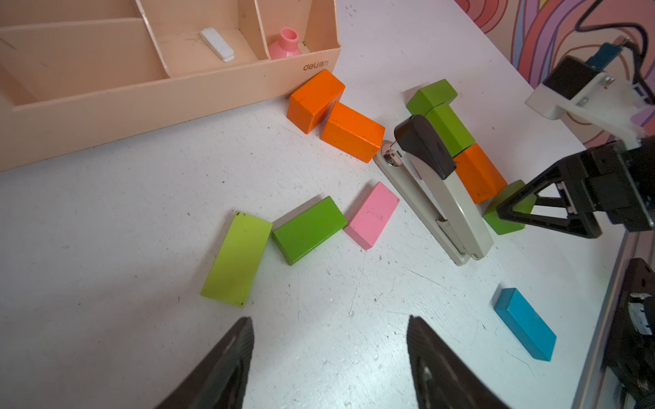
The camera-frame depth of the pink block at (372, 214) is 21.3 centimetres.
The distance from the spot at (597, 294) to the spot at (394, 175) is 31.1 centimetres.
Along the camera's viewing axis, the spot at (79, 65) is 14.9 centimetres out.
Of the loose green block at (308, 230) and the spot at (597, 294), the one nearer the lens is the loose green block at (308, 230).
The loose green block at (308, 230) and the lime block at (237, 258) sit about 5.6 centimetres from each other.
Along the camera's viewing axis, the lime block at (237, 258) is 16.4 centimetres out.
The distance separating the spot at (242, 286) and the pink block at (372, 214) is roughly 12.2 centimetres.
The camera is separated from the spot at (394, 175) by 24.9 centimetres.
